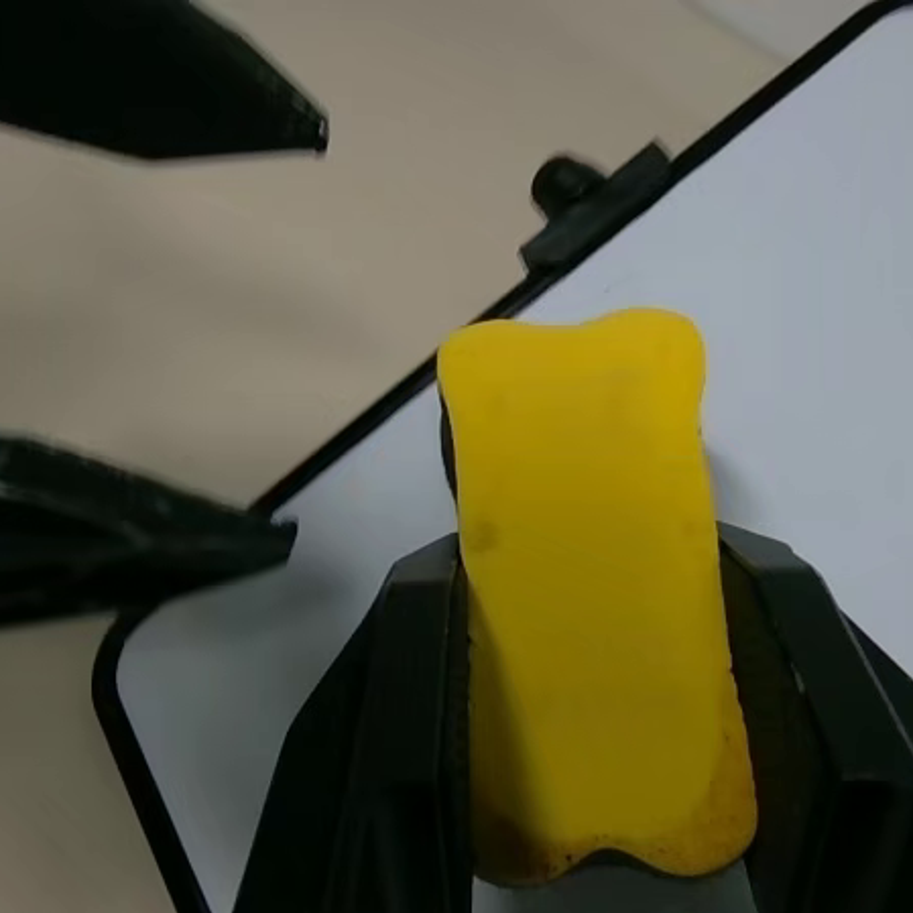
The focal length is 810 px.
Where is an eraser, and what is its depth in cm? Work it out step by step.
Pixel: (594, 613)
Opposite edges: (577, 325), (617, 851)
Size in the image = sqrt((617 - 577)**2 + (851 - 325)**2) = 528 px
Actual size ~ 6.1 cm
Distance from the camera = focal length * actual size / size in the image = 810 * 6.1 / 528 = 9.4 cm
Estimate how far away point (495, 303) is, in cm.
14.4
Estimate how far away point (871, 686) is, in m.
0.068
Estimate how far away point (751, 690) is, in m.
0.079
